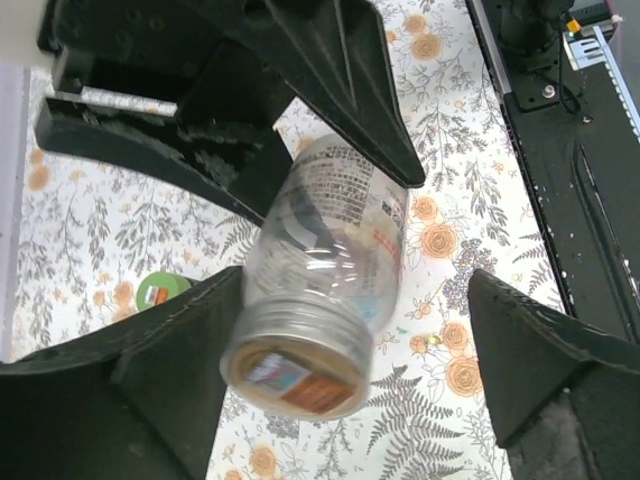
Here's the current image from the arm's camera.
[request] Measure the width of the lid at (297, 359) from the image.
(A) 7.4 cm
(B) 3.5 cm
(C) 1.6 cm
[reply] B
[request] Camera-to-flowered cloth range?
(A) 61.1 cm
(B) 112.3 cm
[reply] A
